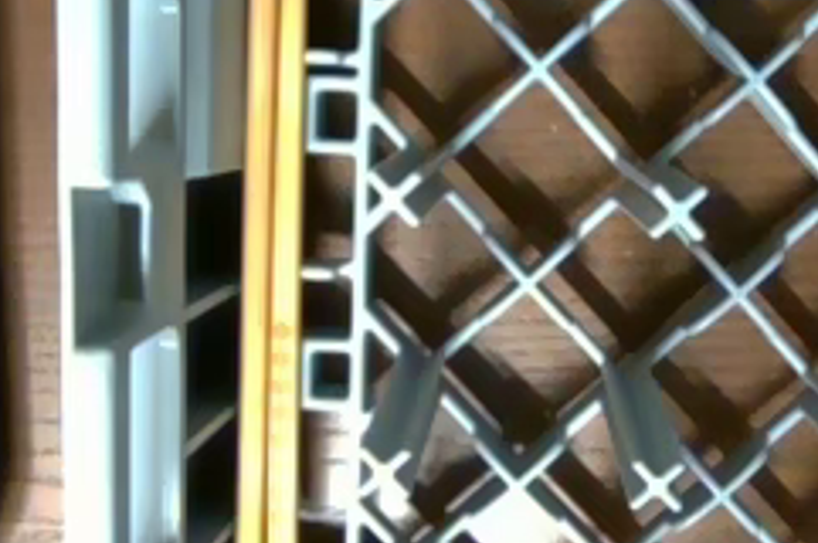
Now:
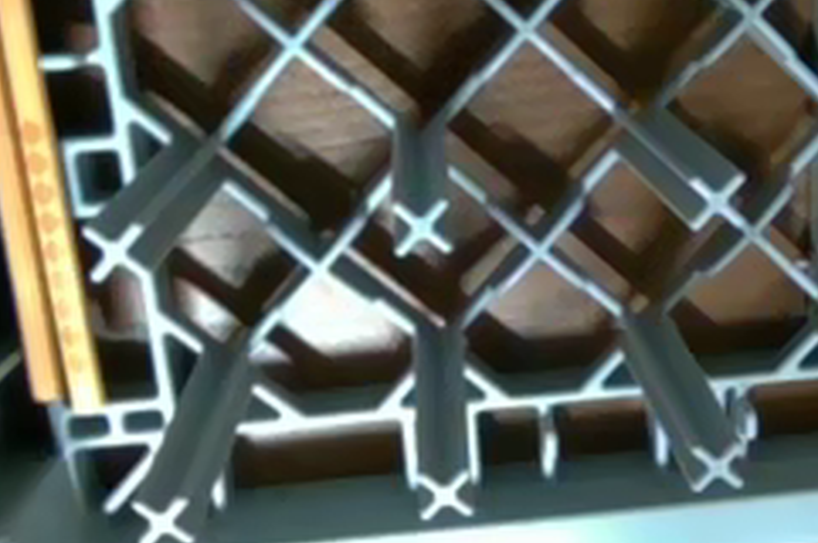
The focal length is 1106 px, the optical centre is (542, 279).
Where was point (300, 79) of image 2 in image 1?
[520, 309]
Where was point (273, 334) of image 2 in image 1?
[457, 536]
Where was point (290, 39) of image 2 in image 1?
[525, 278]
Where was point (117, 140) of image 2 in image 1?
[350, 345]
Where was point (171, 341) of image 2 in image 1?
[365, 531]
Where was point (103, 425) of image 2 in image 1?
out of view
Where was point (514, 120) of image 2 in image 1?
[704, 366]
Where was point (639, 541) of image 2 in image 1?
out of view
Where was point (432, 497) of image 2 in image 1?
out of view
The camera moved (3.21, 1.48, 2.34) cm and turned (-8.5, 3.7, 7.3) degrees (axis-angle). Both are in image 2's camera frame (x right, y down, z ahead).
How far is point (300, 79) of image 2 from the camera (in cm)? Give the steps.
In image 1: (520, 309)
Lens distortion: small
With the camera's turn undone = (520, 309) rotated by (8.5, -3.7, -7.3) degrees = (442, 152)
Disparity in x = 442 - 300 = 142 px
Pixels from centre = 442 - 542 = -100 px
Depth = (focal length * move right - pixels from centre * move ahead) / disparity = (1106 * 3.21 - (-100) * 2.34) / 142 = (3550.26 - (-234)) / 142 = 3784.26 / 142 = 26.6 cm
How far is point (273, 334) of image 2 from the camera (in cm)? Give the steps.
In image 1: (457, 536)
Lens distortion: small
With the camera's turn undone = (457, 536) rotated by (8.5, -3.7, -7.3) degrees = (410, 382)
Disparity in x = 410 - 273 = 137 px
Pixels from centre = 410 - 542 = -132 px
Depth = (focal length * move right - pixels from centre * move ahead) / disparity = (1106 * 3.21 - (-132) * 2.34) / 137 = (3550.26 - (-308.88)) / 137 = 3859.14 / 137 = 28.2 cm
